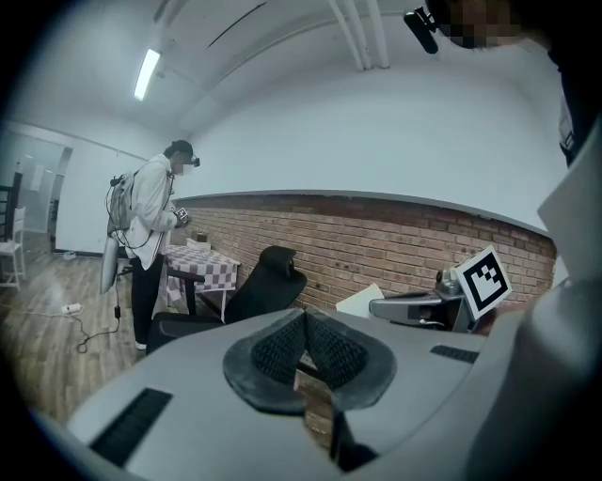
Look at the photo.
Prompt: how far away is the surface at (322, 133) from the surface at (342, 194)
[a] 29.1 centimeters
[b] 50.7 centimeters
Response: [b] 50.7 centimeters

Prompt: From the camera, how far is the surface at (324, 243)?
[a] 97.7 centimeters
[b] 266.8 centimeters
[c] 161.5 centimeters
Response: [a] 97.7 centimeters

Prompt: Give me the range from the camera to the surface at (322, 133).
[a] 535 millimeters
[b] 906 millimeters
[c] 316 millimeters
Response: [b] 906 millimeters

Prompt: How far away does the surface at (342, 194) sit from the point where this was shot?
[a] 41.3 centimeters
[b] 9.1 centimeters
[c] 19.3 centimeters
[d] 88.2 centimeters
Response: [d] 88.2 centimeters

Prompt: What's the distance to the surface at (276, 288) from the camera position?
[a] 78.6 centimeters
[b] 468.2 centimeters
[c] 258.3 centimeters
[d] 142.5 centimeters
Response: [a] 78.6 centimeters

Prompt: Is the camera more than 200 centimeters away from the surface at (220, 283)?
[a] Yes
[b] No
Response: [b] No

